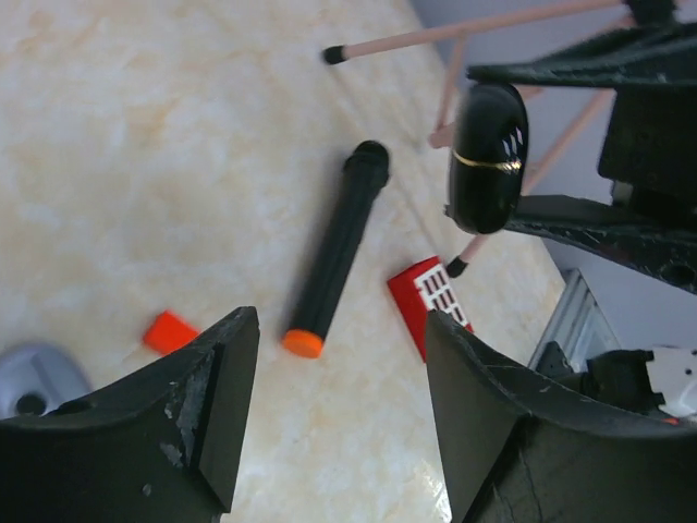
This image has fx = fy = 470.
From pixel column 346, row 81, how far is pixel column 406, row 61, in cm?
15.8 cm.
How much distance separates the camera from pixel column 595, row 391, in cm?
54.9 cm.
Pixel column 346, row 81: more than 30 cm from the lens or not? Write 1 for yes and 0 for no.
1
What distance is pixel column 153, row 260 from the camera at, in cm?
33.9 cm.
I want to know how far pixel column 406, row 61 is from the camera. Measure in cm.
68.0 cm.
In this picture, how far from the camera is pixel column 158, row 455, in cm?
7.0 cm.
